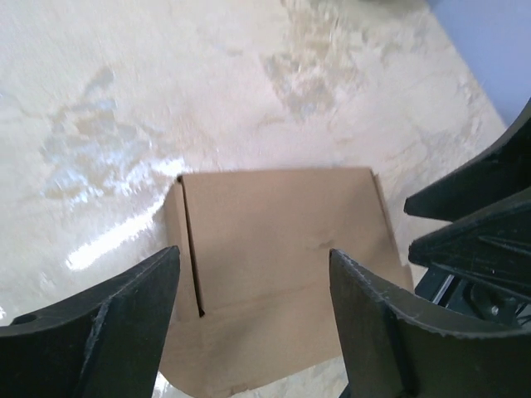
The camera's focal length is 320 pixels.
Report fingertip-to-box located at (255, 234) range.
A) 2.0 centimetres
B) 3.8 centimetres
C) 7.3 centimetres
C) 7.3 centimetres
